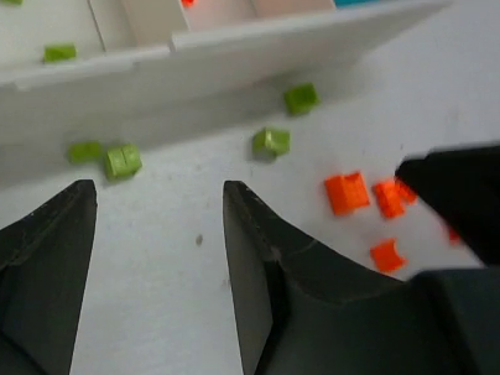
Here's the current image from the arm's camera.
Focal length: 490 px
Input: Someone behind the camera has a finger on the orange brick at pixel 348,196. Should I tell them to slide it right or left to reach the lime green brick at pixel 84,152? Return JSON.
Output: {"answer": "left"}
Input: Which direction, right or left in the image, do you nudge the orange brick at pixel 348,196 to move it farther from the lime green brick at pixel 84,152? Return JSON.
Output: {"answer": "right"}
